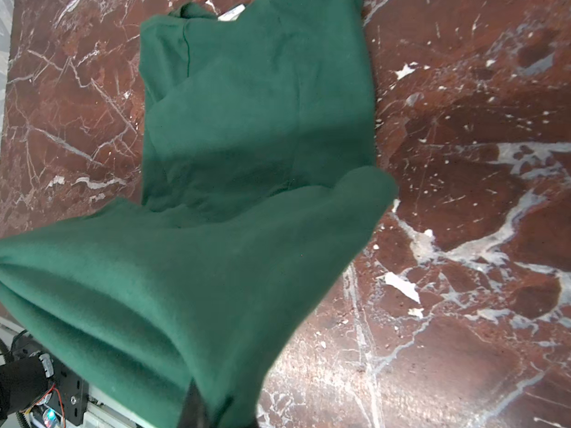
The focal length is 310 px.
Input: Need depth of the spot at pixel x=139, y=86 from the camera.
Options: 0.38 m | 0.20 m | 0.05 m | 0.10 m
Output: 0.38 m
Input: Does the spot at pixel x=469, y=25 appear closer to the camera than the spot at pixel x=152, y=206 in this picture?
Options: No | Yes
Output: Yes
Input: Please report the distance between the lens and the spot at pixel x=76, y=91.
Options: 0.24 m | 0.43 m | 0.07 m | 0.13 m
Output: 0.43 m
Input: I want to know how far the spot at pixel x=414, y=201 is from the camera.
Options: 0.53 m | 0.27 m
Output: 0.27 m
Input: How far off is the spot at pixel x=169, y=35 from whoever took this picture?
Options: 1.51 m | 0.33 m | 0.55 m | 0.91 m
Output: 0.33 m
